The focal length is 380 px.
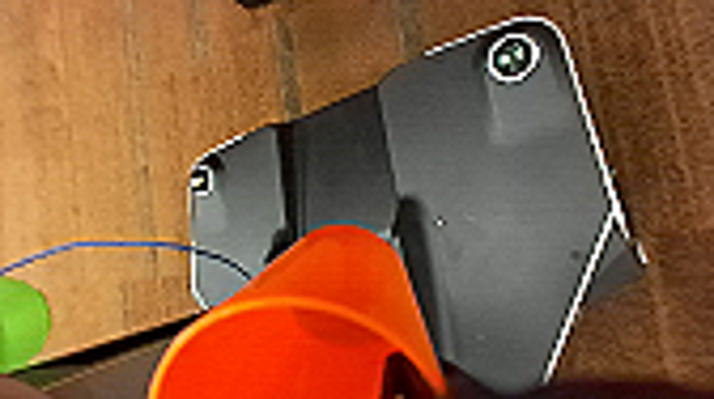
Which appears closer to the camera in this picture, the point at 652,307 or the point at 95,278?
the point at 652,307

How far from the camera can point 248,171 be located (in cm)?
64.7

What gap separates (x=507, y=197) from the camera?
1.477 feet

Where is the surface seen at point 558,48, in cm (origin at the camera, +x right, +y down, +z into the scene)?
(22.0, -16.4, 41.5)

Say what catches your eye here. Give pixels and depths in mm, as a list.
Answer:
- orange cup (308,320): 167 mm

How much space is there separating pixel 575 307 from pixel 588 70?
44.6cm

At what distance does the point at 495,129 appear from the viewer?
45.8cm

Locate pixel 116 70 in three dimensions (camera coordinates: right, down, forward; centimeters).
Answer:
(-80.9, -44.0, 129.5)

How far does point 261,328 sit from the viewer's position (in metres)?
0.15

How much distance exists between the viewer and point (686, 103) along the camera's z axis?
0.59 m

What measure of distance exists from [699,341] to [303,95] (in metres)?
0.87

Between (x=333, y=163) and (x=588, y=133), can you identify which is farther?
(x=333, y=163)

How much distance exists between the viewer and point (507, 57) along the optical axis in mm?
448

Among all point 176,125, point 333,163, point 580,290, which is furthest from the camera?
point 176,125

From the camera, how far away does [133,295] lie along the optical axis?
4.110 feet

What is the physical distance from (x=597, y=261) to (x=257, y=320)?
36.3 cm

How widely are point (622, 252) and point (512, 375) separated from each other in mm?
171

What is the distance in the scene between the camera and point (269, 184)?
62.0 centimetres
